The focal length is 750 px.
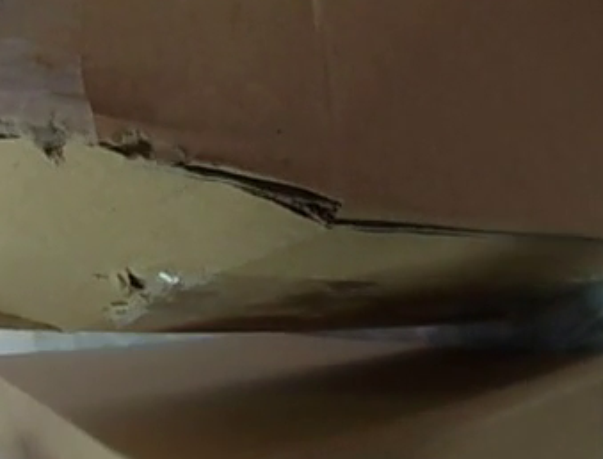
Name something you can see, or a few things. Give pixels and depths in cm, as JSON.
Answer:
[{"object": "box", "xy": [372, 443], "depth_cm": 15.5}]

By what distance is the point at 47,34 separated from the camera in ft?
0.29

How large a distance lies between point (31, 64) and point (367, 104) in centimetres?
5.6

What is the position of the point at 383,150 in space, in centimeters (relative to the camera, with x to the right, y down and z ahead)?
(1.3, -1.3, 12.2)

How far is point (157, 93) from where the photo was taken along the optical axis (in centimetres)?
9.7

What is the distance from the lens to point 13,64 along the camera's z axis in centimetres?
8.4

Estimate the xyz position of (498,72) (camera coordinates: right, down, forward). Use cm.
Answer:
(4.1, -3.1, 14.8)

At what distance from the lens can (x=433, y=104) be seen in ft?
0.43

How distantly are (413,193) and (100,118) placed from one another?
2.21 inches

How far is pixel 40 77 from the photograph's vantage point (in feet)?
0.28

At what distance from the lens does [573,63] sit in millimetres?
170

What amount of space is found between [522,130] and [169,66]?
81mm

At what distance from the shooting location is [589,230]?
0.16 meters

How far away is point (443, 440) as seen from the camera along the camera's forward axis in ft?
0.55

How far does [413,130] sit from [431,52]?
1.8cm
